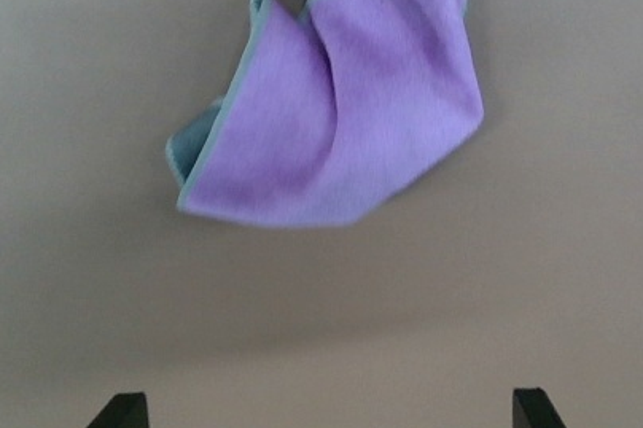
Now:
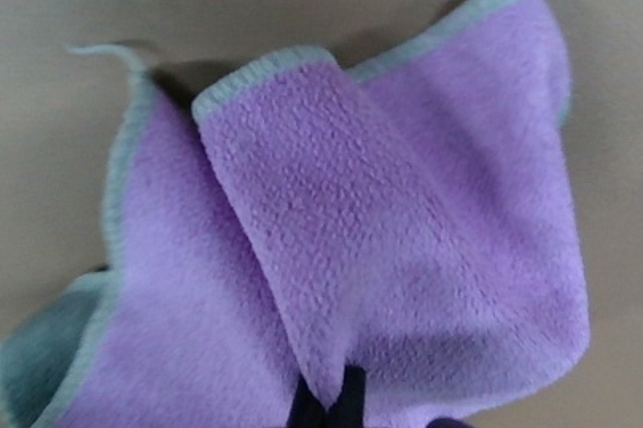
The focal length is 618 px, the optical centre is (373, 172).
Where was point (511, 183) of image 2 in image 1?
[442, 45]
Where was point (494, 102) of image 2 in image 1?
[432, 4]
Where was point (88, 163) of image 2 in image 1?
[226, 46]
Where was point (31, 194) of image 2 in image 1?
[194, 65]
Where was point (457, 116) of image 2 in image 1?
[414, 13]
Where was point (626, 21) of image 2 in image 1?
out of view
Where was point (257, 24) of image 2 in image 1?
out of view
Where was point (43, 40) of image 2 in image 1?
out of view
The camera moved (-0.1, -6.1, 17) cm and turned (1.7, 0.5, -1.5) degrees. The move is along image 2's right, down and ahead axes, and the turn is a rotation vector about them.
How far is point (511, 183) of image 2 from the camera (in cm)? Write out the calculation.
In image 1: (442, 45)
Lens distortion: small
With the camera's turn undone = (442, 45) rotated by (-1.7, -0.5, 1.5) degrees = (439, 66)
Parallax in y = 66 − 183 = -117 px
Pixels from centre = 66 − 172 = -106 px
Depth = (focal length × move down − pixels from centre × move ahead) ÷ parallax = (618 × (-6.1) − (-106) × 17) ÷ (-117) = (-3769.8 − (-1802)) ÷ (-117) = -1967.8 ÷ (-117) = 16.8 cm
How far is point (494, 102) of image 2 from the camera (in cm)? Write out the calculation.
In image 1: (432, 4)
Lens distortion: small
With the camera's turn undone = (432, 4) rotated by (-1.7, -0.5, 1.5) degrees = (430, 25)
Parallax in y = 25 − 102 = -77 px
Pixels from centre = 25 − 172 = -147 px
Depth = (focal length × move down − pixels from centre × move ahead) ÷ parallax = (618 × (-6.1) − (-147) × 17) ÷ (-77) = (-3769.8 − (-2499)) ÷ (-77) = -1270.8 ÷ (-77) = 16.5 cm
